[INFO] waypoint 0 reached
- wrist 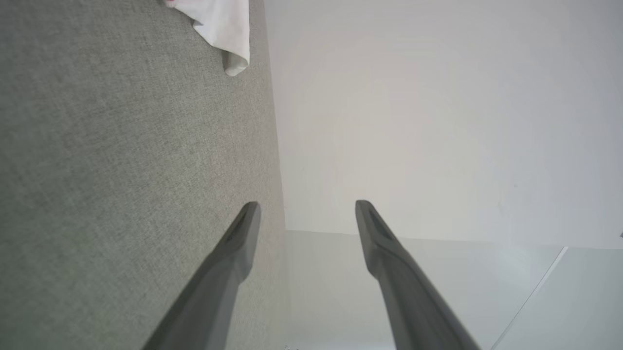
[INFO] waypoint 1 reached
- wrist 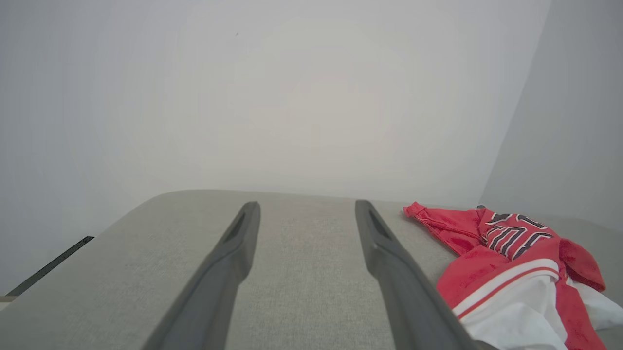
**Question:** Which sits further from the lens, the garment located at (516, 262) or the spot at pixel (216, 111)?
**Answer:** the spot at pixel (216, 111)

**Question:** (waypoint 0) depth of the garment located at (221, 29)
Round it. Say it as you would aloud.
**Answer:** seven inches

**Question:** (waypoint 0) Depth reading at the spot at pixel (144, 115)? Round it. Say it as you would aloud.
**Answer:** five inches

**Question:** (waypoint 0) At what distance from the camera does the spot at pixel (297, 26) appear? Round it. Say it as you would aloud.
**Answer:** twenty-two inches

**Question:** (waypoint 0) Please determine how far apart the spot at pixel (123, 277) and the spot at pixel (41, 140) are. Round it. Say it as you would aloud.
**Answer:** three inches

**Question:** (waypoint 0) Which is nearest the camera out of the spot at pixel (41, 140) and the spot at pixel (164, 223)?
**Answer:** the spot at pixel (41, 140)

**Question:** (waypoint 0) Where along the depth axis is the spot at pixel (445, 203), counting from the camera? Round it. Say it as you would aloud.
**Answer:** twenty-seven inches

